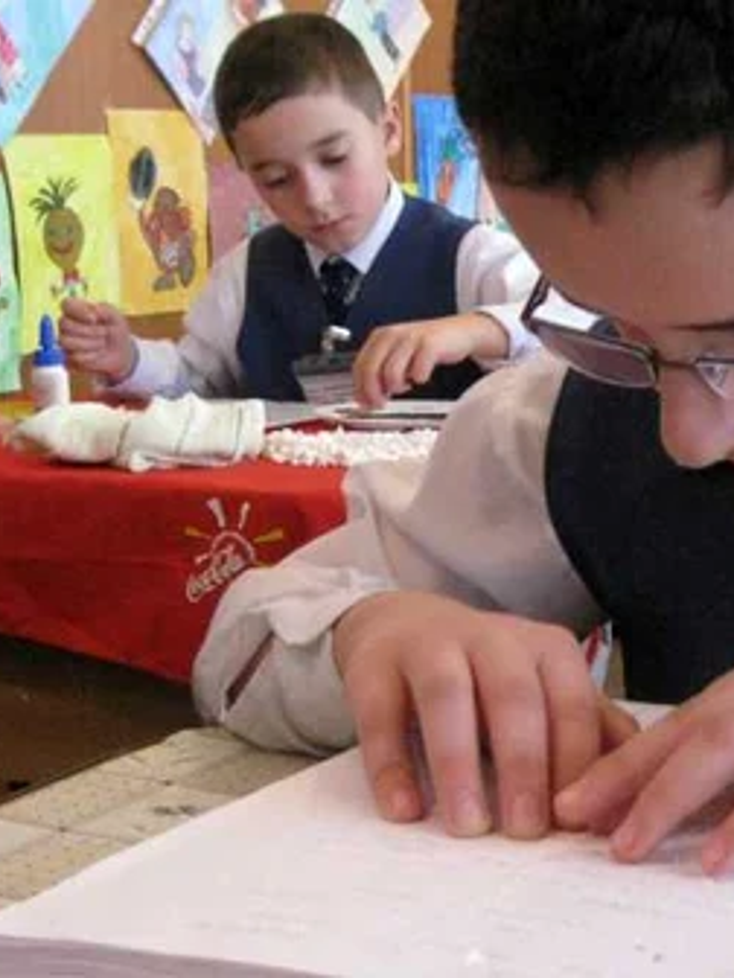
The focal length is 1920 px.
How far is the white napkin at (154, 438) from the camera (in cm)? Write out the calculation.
Endpoints: (14, 435), (266, 418)
Actual span ≈ 20.0 cm
Apparent span = sqrt((266 - 14)^2 + (435 - 418)^2) = 253 px
Depth = focal length * actual span / apparent span = 1920 * 20.0 / 253 = 151.8 cm
